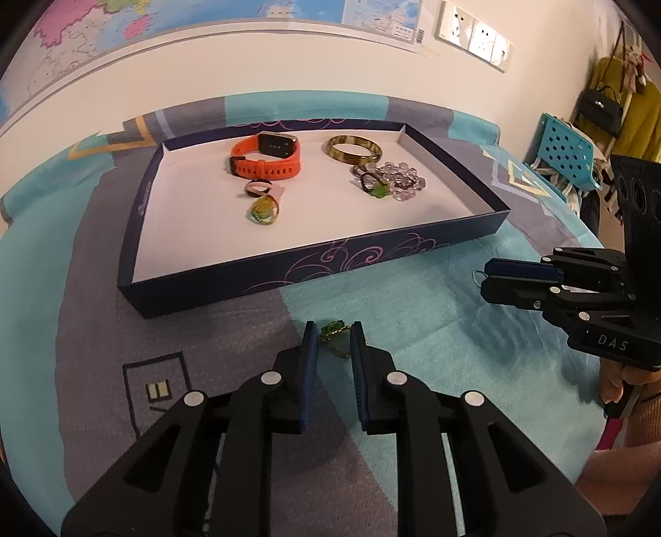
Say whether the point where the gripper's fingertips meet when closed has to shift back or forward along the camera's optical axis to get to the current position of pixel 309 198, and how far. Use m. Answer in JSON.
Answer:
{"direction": "forward", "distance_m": 0.067}

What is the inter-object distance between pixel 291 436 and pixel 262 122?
0.878 feet

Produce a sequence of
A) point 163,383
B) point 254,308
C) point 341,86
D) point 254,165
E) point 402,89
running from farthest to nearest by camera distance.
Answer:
point 402,89 > point 341,86 > point 254,165 > point 254,308 > point 163,383

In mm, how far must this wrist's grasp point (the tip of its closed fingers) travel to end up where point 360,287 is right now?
35

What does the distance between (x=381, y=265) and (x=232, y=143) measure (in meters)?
0.20

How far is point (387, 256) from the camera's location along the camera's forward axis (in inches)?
6.38

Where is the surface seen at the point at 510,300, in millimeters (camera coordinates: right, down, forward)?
(109, 21, 127)

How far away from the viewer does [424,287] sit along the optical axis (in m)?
0.16

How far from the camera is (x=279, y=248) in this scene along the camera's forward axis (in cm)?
16.0

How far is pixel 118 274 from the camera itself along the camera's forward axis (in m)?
0.09

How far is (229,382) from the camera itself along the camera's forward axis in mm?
105

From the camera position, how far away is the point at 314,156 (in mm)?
245

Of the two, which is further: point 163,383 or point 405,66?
point 405,66

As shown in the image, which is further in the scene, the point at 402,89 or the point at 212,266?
the point at 402,89

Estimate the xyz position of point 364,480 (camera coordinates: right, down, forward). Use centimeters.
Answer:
(1.4, 9.6, 8.3)

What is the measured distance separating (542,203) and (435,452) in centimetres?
42.2

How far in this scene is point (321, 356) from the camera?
0.12 meters

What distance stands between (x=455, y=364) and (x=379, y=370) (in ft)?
0.23

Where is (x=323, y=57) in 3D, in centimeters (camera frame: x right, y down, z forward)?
(-1.3, -29.5, 27.0)

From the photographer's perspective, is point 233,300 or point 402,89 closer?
point 233,300

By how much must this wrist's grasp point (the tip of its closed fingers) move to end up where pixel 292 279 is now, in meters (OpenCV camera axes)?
(-0.022, -0.027, 0.010)

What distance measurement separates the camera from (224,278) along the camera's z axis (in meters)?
0.12

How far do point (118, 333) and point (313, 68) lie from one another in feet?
1.24

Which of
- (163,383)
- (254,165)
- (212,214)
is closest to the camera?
(163,383)

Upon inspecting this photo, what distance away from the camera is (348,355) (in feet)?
0.41

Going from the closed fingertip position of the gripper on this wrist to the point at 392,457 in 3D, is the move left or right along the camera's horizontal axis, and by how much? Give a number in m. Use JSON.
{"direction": "right", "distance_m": 0.028}

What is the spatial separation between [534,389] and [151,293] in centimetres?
23.7
